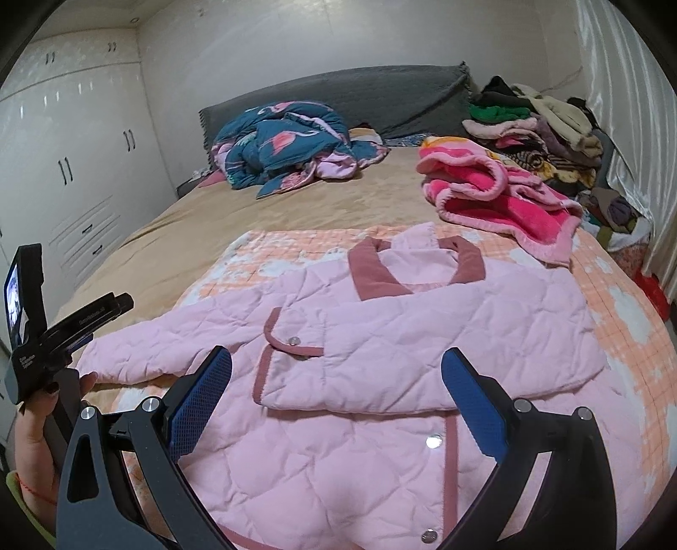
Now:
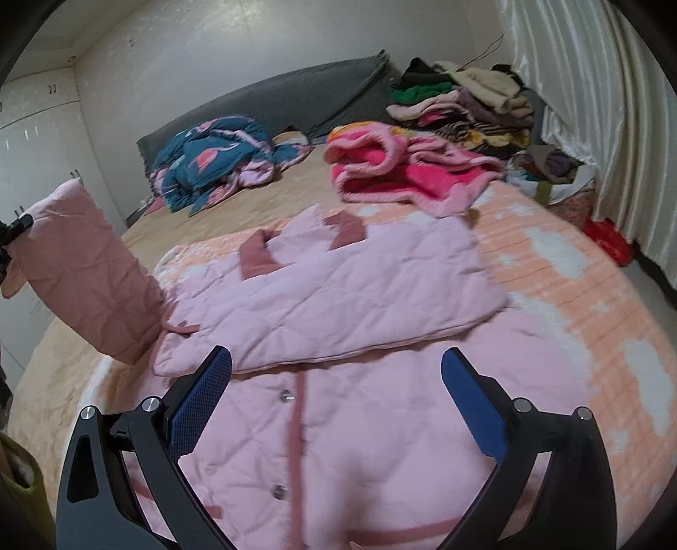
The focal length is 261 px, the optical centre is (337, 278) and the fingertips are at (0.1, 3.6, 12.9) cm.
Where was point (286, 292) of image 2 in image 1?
[431, 328]
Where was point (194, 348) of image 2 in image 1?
[320, 380]
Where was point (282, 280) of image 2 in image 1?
[421, 311]
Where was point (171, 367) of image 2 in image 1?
[288, 400]
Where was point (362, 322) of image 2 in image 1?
[512, 370]
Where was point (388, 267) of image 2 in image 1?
[526, 315]
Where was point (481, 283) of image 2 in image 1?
[593, 343]
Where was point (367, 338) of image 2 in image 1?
[518, 388]
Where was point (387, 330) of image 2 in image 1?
[532, 381]
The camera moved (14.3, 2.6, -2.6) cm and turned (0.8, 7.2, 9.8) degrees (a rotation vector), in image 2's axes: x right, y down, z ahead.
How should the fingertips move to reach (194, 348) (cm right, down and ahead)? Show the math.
In image 1: (320, 380)
Lens distortion: too large to triangulate
Depth by eye ≈ 26.8 cm
Right of the camera ≈ -17.0 cm
Down from the camera ≈ 8.4 cm
Offset = (right, down, depth) − fingertips = (-17.0, 8.4, 26.8) − (0.1, 3.6, 12.9) = (-17.1, 4.8, 13.9) cm
Would the fingertips close on that exact spot? no
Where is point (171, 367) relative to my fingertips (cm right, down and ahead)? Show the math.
In image 1: (288, 400)
Lens distortion: too large to triangulate
Depth by eye ≈ 25.3 cm
Right of the camera ≈ -20.0 cm
Down from the camera ≈ 10.8 cm
Offset = (right, down, depth) − fingertips = (-20.0, 10.8, 25.3) − (0.1, 3.6, 12.9) = (-20.1, 7.2, 12.4) cm
Would the fingertips close on that exact spot? no
